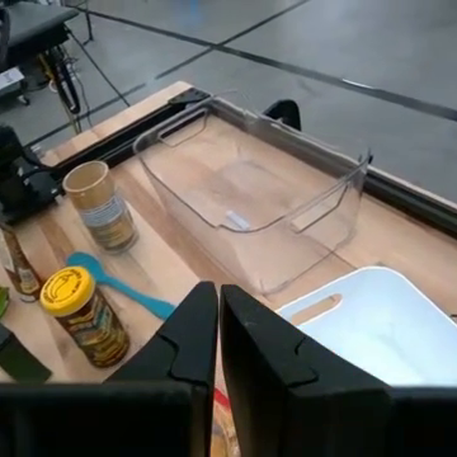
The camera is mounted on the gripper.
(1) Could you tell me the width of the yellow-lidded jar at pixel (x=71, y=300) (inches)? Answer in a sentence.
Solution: The yellow-lidded jar at pixel (x=71, y=300) is approximately 1.8 inches in width.
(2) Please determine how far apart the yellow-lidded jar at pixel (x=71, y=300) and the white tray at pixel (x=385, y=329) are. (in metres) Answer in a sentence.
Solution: The distance separating the yellow-lidded jar at pixel (x=71, y=300) and the white tray at pixel (x=385, y=329) is roughly 0.275 metres.
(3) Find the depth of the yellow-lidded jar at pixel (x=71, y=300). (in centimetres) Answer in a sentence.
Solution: From the viewpoint of this photo, the yellow-lidded jar at pixel (x=71, y=300) is 35.8 centimetres away.
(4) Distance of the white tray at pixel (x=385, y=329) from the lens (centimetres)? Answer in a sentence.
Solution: Looking through the camera, the white tray at pixel (x=385, y=329) is about 35.9 centimetres away.
